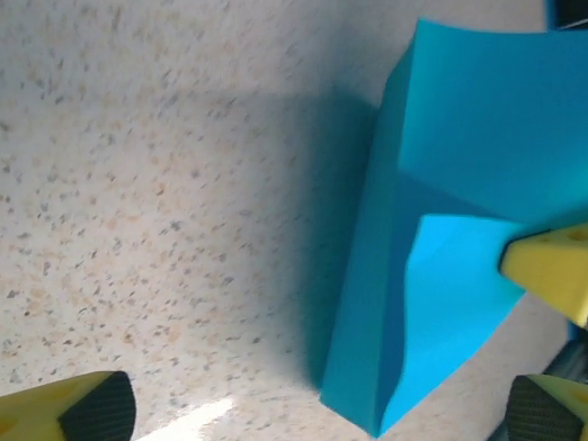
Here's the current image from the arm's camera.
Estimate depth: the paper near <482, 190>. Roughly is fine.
0.18 meters
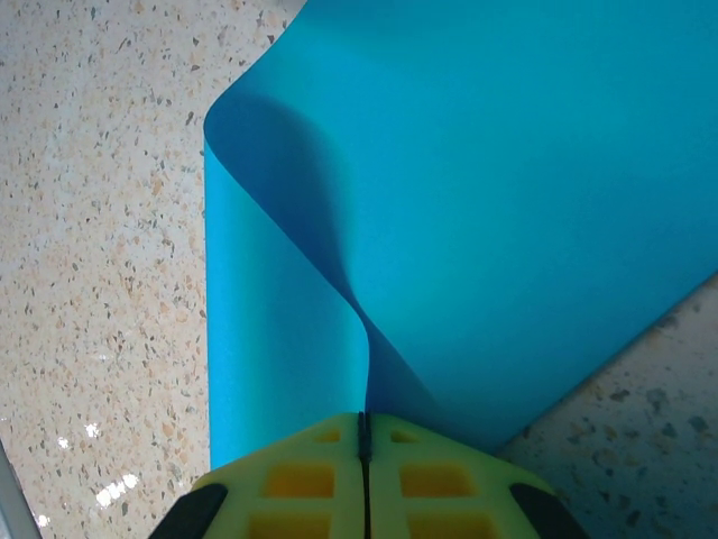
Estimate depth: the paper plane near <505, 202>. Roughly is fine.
0.08 meters
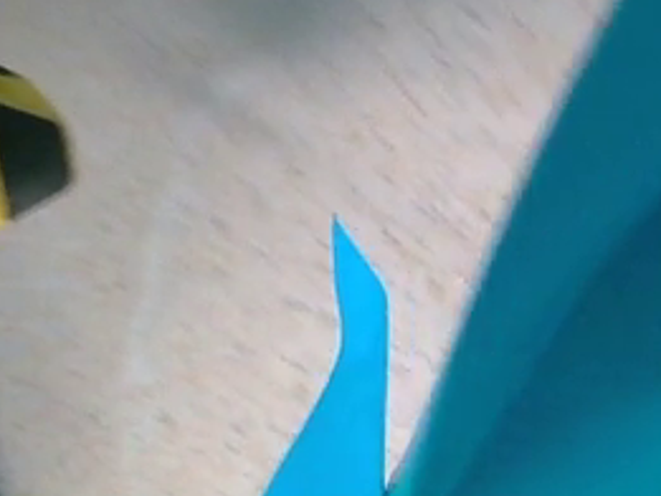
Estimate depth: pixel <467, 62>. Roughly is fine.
0.24 meters
